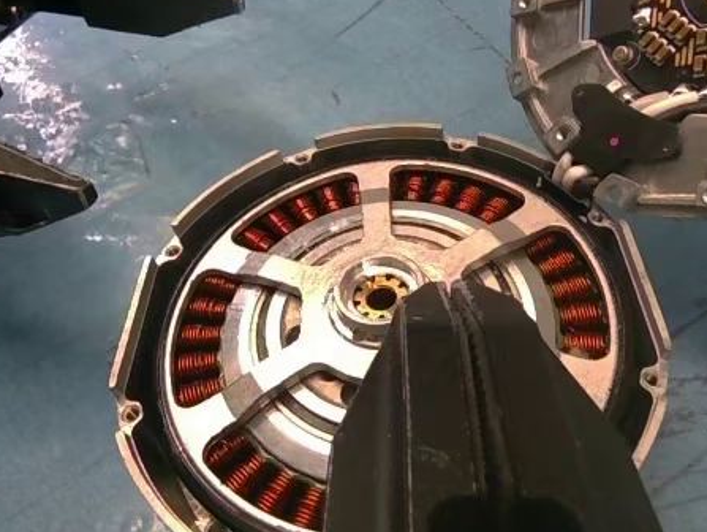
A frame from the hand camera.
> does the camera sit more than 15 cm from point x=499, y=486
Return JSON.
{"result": false}
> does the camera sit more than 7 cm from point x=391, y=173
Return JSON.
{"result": true}
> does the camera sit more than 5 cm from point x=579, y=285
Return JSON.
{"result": true}
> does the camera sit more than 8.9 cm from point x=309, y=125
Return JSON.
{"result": true}
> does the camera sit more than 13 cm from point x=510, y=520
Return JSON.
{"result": false}
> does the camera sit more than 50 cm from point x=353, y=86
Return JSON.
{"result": false}
